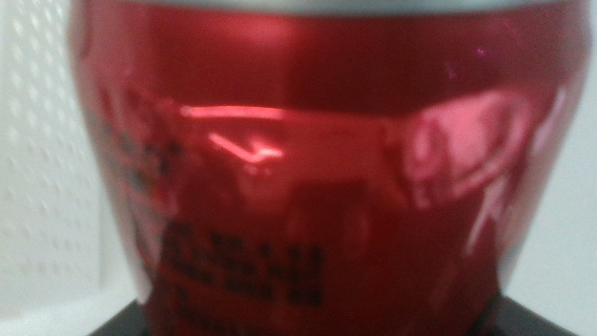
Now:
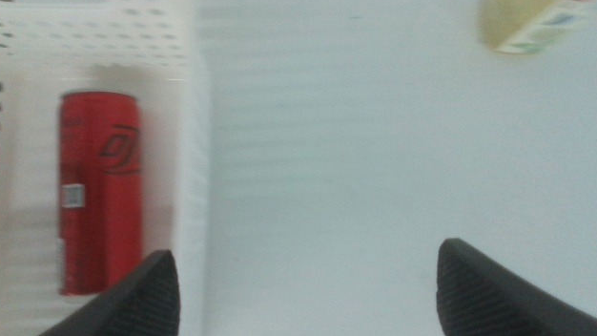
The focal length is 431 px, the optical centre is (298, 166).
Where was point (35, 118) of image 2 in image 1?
out of view
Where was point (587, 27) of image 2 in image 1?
out of view
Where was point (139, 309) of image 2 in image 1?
on the gripper
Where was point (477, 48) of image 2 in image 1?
out of view
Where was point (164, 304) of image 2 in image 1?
on the gripper
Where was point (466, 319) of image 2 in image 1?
on the gripper
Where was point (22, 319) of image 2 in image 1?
out of view
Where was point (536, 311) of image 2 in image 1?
on the gripper
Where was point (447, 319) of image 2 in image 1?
on the gripper
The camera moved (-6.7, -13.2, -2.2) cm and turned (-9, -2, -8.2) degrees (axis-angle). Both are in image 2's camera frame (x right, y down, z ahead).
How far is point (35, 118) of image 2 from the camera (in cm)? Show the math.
In image 1: out of view, so can't triangulate
Estimated depth ≈ 34.8 cm
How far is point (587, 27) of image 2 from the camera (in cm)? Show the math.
In image 1: out of view, so can't triangulate
Estimated depth ≈ 40.4 cm
